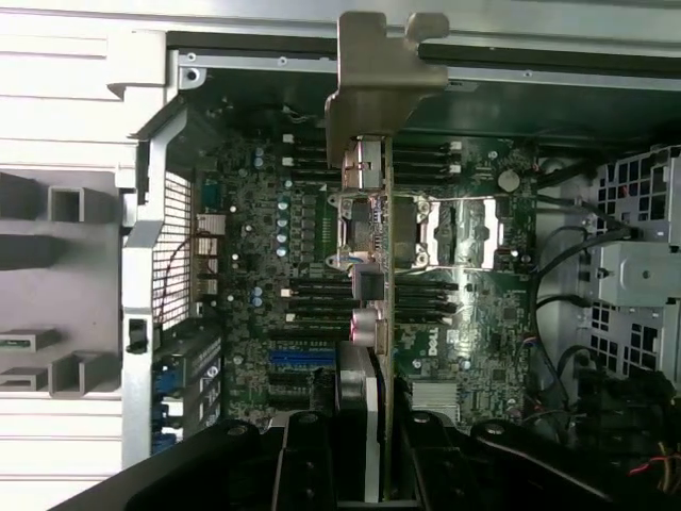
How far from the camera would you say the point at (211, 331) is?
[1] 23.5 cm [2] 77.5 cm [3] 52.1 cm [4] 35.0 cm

[4] 35.0 cm

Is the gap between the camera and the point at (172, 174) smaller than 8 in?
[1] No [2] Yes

[1] No

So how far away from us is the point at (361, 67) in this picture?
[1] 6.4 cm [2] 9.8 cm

[2] 9.8 cm

